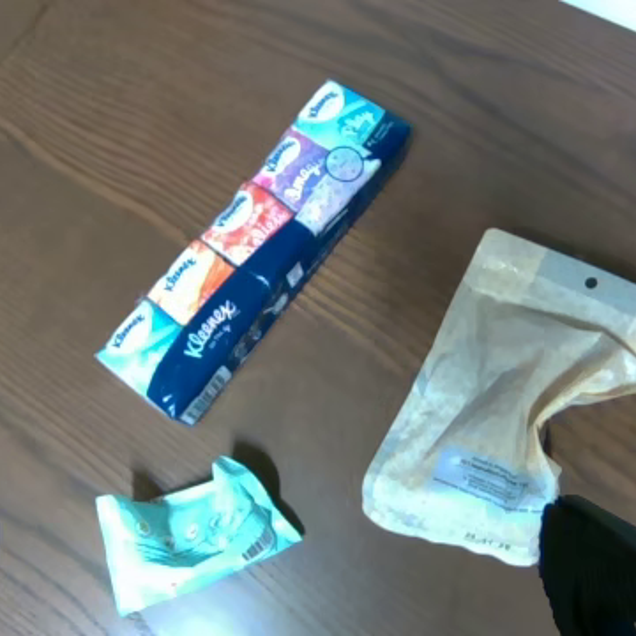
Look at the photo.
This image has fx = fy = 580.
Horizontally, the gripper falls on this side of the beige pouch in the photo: left
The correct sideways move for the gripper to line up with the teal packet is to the left.
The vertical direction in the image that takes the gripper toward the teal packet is down.
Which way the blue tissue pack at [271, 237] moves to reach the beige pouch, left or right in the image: right.
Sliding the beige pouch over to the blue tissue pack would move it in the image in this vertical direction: up.
